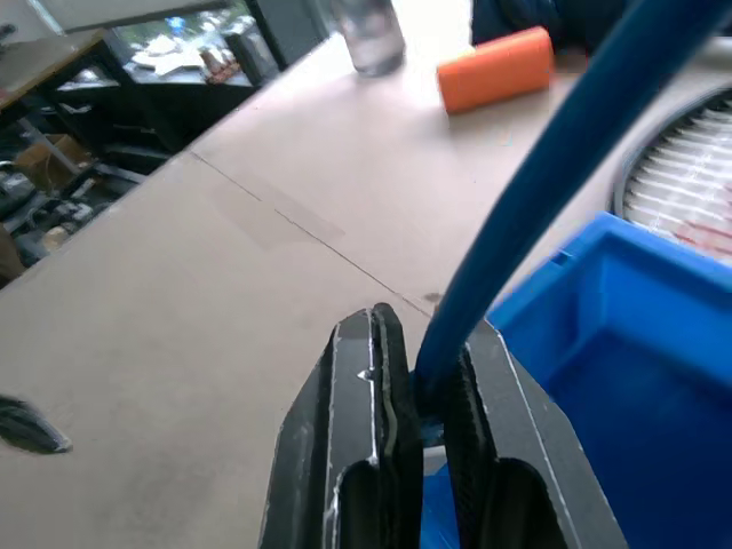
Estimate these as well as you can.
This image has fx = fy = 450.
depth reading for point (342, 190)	44 centimeters.
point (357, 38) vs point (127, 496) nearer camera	Point (127, 496).
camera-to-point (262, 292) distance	38 centimeters.
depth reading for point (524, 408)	6 centimeters.
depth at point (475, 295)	6 centimeters.
